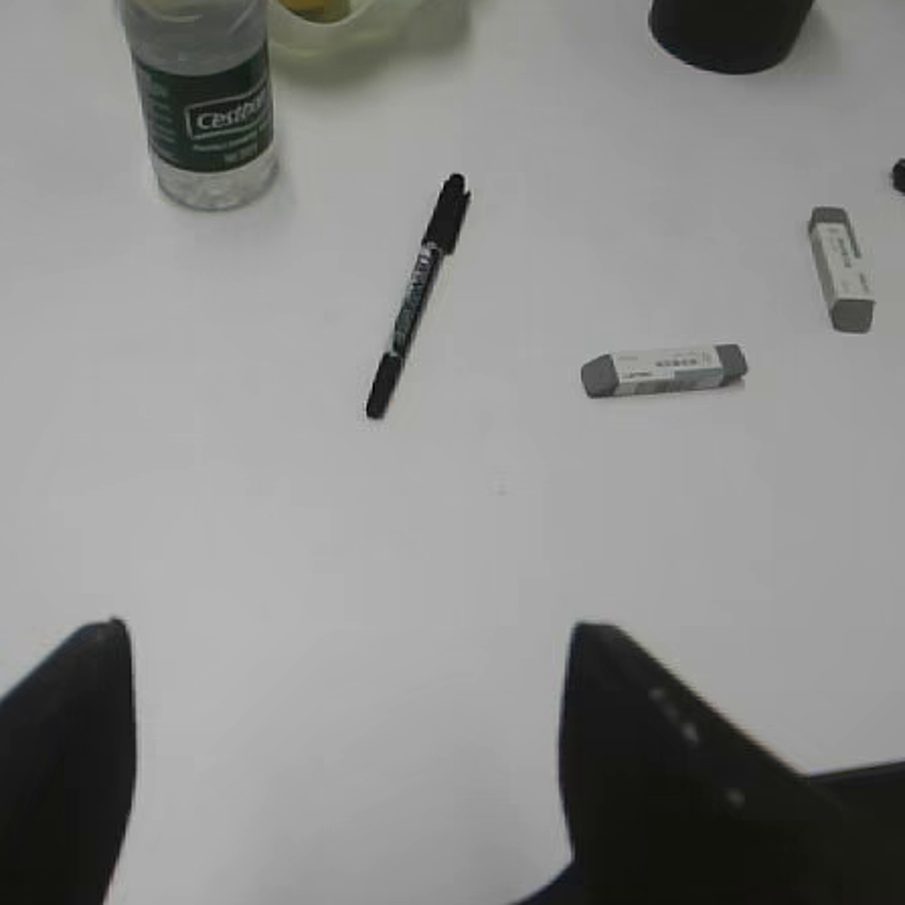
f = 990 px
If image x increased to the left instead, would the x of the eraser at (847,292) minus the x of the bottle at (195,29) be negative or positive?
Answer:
negative
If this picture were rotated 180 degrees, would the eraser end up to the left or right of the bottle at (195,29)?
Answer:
left
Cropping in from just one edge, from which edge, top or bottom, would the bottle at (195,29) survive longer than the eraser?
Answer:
bottom
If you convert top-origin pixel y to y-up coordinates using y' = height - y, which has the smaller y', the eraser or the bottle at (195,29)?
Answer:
the eraser
